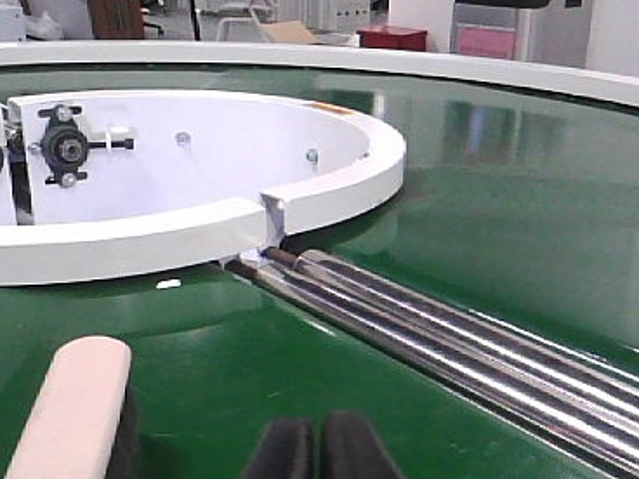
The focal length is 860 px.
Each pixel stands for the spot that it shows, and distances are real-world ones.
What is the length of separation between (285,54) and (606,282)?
1.141 m

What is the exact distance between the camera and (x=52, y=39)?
2188mm

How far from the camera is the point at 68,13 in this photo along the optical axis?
2170mm

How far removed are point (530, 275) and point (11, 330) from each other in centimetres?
38.2

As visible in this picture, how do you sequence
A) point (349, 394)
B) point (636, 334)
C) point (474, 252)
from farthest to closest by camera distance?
point (474, 252) > point (636, 334) > point (349, 394)

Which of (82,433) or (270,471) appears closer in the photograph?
(270,471)

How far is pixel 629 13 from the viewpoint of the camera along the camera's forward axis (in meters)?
3.581

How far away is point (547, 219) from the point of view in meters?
0.800

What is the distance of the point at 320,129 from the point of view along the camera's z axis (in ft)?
3.488

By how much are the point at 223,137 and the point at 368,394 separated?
71.4cm

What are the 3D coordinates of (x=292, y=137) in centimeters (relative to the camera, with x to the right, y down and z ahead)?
(-3.4, -13.0, 110.2)

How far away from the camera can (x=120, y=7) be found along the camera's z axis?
2067 mm

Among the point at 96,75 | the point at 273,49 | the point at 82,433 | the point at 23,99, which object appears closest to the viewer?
the point at 82,433

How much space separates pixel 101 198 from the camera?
1.159 metres

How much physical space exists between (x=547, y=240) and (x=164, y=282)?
33.3 cm

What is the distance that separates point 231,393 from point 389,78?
114.7 centimetres

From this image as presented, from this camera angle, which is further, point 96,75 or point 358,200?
point 96,75

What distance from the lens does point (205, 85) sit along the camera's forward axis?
4.850 ft

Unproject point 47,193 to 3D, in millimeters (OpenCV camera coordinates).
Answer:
(-355, -60, 1124)

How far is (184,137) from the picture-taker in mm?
1160

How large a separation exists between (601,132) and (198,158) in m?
0.537

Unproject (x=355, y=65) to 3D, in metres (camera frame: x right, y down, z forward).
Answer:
(0.068, -0.331, 1.640)

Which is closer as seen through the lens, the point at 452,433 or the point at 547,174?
the point at 452,433
